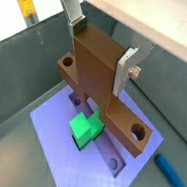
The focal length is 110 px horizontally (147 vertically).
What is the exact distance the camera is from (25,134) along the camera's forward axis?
1.009 feet

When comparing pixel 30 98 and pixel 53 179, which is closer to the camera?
pixel 53 179

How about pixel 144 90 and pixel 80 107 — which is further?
pixel 144 90

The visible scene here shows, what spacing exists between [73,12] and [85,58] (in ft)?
0.13

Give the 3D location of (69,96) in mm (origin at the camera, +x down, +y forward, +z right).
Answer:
(7, 304, -60)

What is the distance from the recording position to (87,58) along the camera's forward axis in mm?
132

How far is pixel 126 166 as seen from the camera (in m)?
0.23

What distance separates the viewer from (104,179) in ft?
0.73

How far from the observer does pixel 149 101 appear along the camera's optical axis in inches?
14.12

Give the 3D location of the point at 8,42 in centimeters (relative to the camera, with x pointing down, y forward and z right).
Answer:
(-8.6, 25.4, -18.7)

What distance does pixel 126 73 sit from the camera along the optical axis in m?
0.11

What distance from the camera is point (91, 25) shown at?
14.2 cm

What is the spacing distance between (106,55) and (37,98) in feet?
0.99

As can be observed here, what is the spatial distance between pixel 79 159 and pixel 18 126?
7.94 inches

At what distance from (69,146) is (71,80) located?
113mm

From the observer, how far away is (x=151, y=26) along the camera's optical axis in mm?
65

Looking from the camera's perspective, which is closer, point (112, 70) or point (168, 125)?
point (112, 70)

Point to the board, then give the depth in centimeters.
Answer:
(57, 131), 26.0 centimeters
